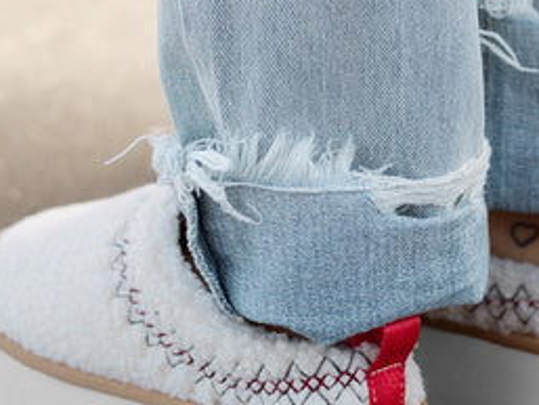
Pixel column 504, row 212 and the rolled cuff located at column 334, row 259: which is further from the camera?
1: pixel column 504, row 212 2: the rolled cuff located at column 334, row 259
1
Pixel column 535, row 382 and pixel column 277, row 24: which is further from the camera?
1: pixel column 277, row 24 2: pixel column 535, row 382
2
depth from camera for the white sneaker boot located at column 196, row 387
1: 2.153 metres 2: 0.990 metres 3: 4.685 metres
2
